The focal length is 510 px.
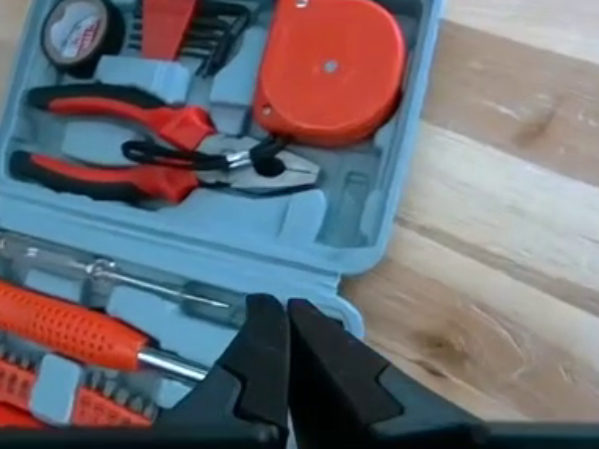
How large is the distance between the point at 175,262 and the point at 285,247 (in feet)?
0.160

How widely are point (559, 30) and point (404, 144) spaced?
79mm

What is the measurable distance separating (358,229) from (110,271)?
0.111 meters

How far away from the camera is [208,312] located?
0.209 m

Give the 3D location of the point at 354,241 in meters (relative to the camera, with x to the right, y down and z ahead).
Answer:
(0.021, 0.007, 0.206)

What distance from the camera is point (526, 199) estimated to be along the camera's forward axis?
0.206 meters

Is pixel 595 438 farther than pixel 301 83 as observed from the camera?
No

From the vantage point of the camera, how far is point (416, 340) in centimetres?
20.6

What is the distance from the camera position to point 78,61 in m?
0.245

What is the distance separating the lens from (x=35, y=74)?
258 mm

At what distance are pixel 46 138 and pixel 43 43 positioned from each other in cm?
5.0

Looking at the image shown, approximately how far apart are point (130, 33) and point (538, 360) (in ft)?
0.761

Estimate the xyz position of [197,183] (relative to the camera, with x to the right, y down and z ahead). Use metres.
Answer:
(-0.045, -0.018, 0.220)

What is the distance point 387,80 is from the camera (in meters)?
0.199

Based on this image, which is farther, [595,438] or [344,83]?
[344,83]

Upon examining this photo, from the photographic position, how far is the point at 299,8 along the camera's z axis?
21.3 cm

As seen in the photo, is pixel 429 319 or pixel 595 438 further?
pixel 429 319

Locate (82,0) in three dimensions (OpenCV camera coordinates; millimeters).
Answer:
(-112, -116, 253)

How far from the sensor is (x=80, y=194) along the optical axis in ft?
0.764

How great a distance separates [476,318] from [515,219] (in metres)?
0.041

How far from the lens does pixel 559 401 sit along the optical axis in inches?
7.55
